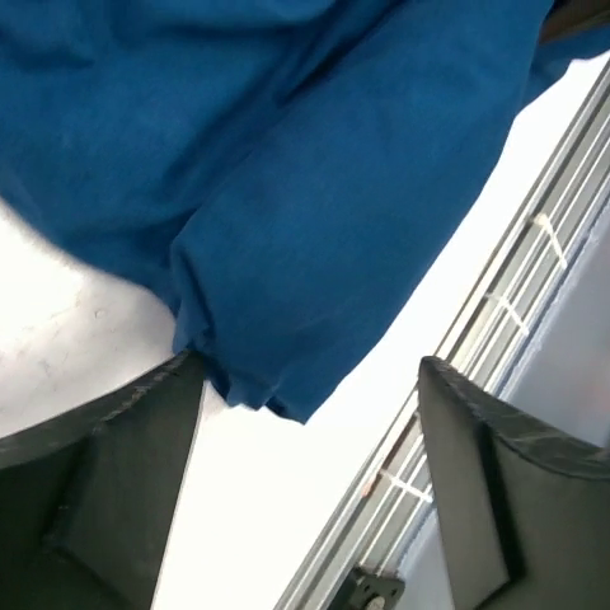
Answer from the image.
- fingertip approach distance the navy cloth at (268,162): 4.5 centimetres
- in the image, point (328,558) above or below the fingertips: below
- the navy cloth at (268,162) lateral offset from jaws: left by 1.2 centimetres
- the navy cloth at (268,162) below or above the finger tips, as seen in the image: above
